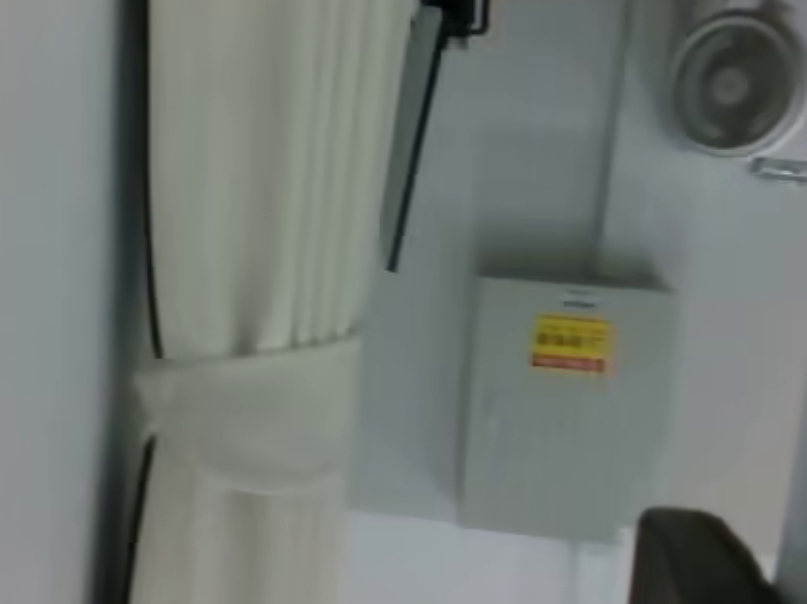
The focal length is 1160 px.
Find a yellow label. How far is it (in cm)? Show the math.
Location: (568, 344)
Edges: (531, 339), (609, 348)
Size in pixels = √((609 − 531)² + (348 − 339)²) = 79 px
True size ≈ 18.9 cm
Distance = focal length × true size ÷ size in pixels = 1160 × 18.9 ÷ 79 = 277.5 cm
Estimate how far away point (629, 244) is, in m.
2.870
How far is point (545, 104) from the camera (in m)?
2.847
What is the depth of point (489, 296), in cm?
288.3
